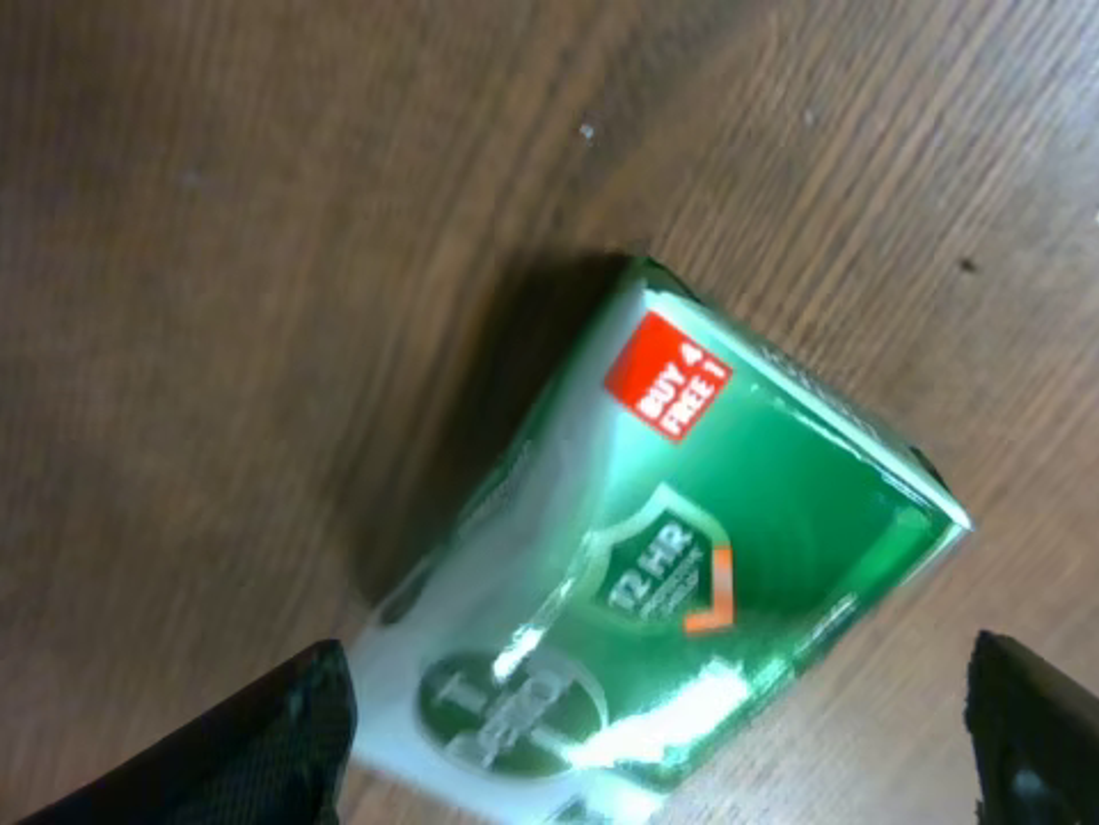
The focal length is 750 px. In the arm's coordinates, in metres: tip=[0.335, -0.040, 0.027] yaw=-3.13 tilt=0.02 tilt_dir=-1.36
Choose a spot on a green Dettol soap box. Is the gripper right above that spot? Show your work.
Green Dettol soap box: pixel (699, 516)
Spot straight below the gripper: (633, 649)
Offset right in the picture ~ 0.008 m
Offset up in the picture ~ 0.020 m
Picture right, in the arm's axes = (cos(yaw), sin(yaw)) = (cos(-3.13), sin(-3.13)) = (-1.000, -0.012)
Picture up, in the arm's axes = (-sin(yaw), cos(yaw)) = (0.012, -1.000)
Move = offset right * picture right + offset up * picture up = 0.008 * (-1.000, -0.012) + 0.020 * (0.012, -1.000) = (-0.008, -0.020) m
Goal = tip + move = (0.335, -0.040) + (-0.008, -0.020) = (0.327, -0.060) m
Length of the move = sqrt((-0.008)**2 + (-0.020)**2) = 0.022 m
Lined up (within 0.02 m)? 0.022 >= 0.02, so no
